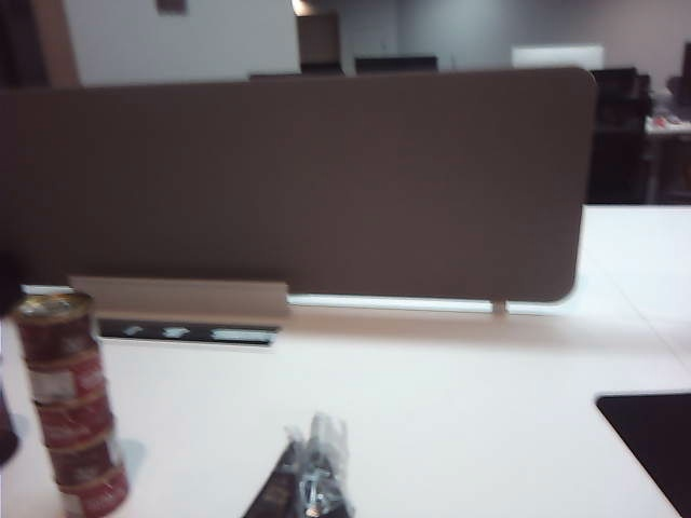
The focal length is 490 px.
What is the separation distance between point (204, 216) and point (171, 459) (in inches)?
15.77

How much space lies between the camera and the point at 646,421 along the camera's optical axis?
504mm

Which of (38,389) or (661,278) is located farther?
(661,278)

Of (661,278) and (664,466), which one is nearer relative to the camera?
(664,466)

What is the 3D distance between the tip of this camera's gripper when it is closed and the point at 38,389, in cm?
36.1

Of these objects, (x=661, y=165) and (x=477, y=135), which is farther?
(x=661, y=165)

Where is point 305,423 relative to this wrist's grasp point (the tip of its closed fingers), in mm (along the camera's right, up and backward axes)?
(-41, -139, -425)

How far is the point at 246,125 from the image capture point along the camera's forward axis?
71.2 centimetres

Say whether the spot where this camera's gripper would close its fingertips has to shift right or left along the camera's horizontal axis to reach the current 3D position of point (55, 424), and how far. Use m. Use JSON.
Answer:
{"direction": "left", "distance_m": 0.218}

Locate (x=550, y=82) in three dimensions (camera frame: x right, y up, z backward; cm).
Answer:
(25.2, 22.2, -62.7)

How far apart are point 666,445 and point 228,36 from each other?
1969mm

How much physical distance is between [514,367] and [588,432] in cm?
13.0

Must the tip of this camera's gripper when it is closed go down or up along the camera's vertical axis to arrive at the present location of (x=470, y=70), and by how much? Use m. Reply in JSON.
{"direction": "up", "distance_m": 0.279}

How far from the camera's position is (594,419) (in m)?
0.514

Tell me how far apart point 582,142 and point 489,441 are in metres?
0.404

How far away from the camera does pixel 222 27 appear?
1.921m

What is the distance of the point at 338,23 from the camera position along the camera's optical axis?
15.016ft

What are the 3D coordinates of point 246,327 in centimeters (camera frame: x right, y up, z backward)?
(-15.9, -10.6, -74.2)

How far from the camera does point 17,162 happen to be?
79.9 cm

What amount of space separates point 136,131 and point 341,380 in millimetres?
485

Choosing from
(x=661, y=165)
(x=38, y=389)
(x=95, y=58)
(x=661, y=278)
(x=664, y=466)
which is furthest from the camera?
(x=661, y=165)

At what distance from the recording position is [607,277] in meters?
0.888

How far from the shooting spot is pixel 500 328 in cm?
71.5

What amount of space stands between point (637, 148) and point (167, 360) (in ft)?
8.033

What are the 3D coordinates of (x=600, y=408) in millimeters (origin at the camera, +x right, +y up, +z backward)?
(266, -161, -527)

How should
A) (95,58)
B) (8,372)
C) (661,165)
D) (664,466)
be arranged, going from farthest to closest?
(661,165) > (95,58) > (8,372) > (664,466)

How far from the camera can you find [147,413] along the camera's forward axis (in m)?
0.546
